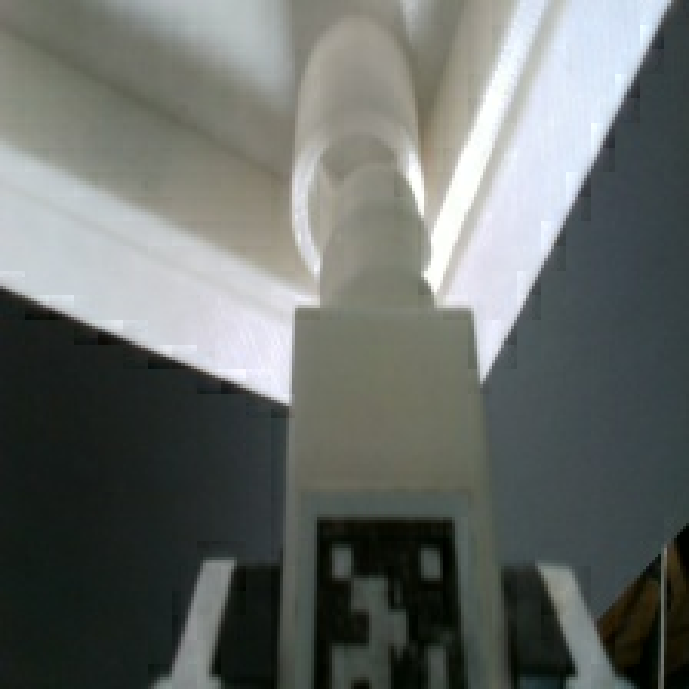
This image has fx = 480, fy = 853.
[request] Please tell me the depth of the spot at (4, 650) as seen from the camera. Give it in cm. Number only.
[reply] 27
[request] Checking: how far is the spot at (665, 306) from the spot at (358, 50), in cm? Number only.
[reply] 13
[request] Under 8 cm from the camera, the spot at (570, 312)?
[reply] no
